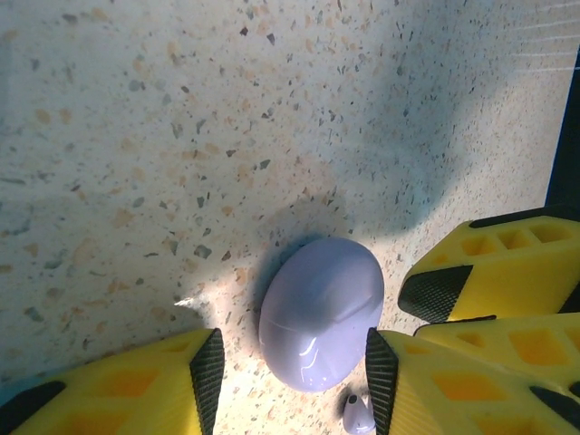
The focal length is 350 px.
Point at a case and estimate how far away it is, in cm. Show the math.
Pixel: (321, 311)
Endpoints: (288, 384), (352, 240)
Size in the image = sqrt((352 - 288)^2 + (384 - 240)^2) = 158 px
Actual size: about 4.6 cm
Distance from the camera = focal length * actual size / size in the image = 350 * 4.6 / 158 = 10.2 cm
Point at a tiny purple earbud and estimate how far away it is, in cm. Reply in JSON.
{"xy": [359, 413], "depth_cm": 15.7}
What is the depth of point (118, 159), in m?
0.068
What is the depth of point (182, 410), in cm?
6.6
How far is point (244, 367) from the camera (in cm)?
10.8
